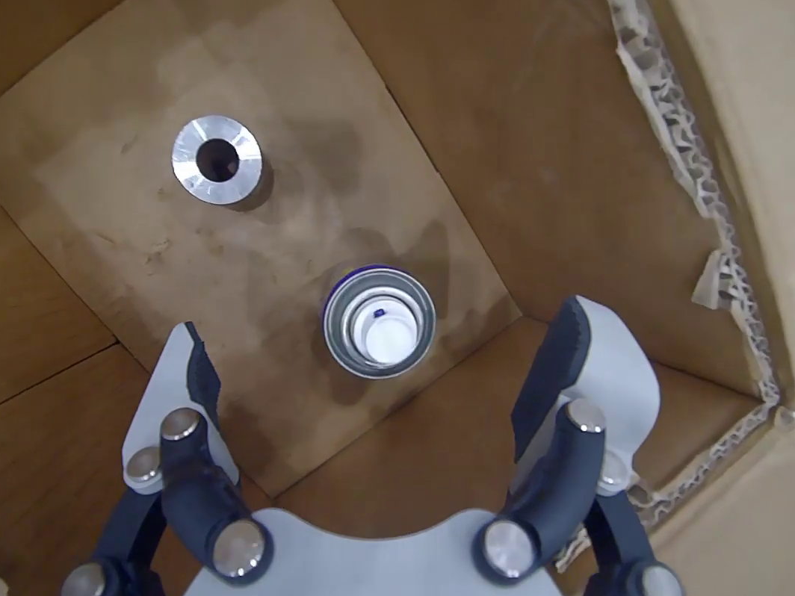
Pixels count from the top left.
I need the width of the short metal cylinder. Use a full sentence. -> A gripper closing on the short metal cylinder needs an opening of about 40 millimetres.
